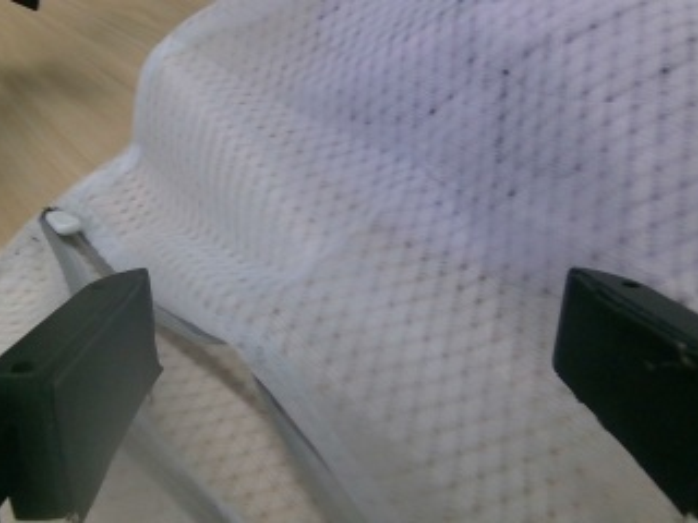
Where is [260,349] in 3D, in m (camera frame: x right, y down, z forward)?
(-0.026, 0.026, 0.139)

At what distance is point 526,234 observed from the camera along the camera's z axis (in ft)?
0.492

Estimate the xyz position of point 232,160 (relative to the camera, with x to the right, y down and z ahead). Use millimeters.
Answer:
(-45, -39, 178)

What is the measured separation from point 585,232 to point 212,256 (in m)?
0.123

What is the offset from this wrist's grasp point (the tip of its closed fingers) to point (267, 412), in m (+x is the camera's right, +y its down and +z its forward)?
(-0.025, 0.040, 0.032)

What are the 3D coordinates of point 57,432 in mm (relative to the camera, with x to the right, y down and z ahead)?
(-39, 23, 61)

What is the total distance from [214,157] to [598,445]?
0.155 m

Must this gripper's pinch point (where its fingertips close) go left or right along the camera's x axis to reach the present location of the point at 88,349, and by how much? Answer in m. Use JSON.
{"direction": "left", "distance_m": 0.039}

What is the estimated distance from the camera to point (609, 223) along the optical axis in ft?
0.454

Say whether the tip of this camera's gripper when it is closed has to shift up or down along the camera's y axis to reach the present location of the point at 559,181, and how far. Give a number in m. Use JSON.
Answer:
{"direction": "up", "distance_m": 0.031}

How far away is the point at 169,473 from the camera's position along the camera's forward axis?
0.140m

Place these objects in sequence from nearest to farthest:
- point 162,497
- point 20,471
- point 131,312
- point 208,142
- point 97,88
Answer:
point 20,471 < point 131,312 < point 162,497 < point 208,142 < point 97,88

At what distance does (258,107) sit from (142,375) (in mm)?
137

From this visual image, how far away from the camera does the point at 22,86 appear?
282 millimetres

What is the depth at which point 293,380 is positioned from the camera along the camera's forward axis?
5.32 inches

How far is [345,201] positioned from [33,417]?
122mm

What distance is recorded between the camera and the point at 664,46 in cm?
13.6

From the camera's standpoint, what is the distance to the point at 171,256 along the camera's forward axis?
17.9 centimetres

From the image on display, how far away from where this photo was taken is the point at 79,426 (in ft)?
0.215

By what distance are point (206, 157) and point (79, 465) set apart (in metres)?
0.140

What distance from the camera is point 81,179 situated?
22.8cm

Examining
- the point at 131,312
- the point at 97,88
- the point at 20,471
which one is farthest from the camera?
the point at 97,88

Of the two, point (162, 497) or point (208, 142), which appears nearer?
point (162, 497)

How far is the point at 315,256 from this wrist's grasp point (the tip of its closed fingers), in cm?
4.6

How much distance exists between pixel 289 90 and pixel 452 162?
3.27 inches

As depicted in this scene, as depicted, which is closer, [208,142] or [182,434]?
[182,434]

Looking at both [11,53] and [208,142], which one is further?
[11,53]
